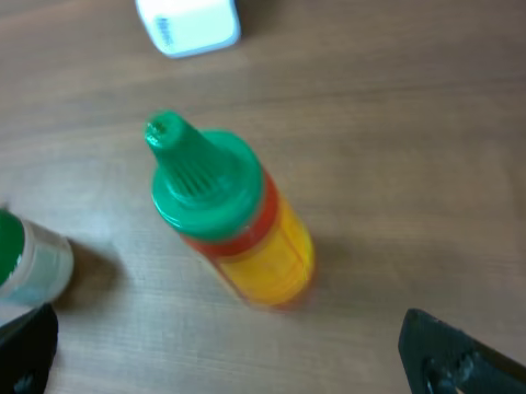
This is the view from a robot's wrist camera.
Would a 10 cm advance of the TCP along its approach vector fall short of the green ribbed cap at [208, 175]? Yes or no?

No.

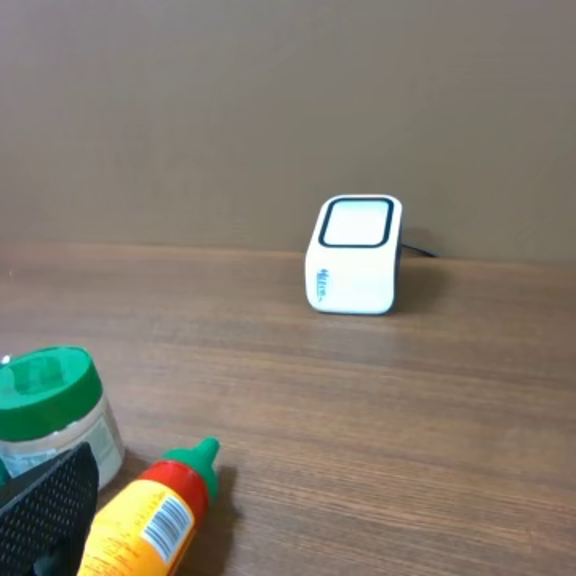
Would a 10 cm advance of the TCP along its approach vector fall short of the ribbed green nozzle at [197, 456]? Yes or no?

Yes.

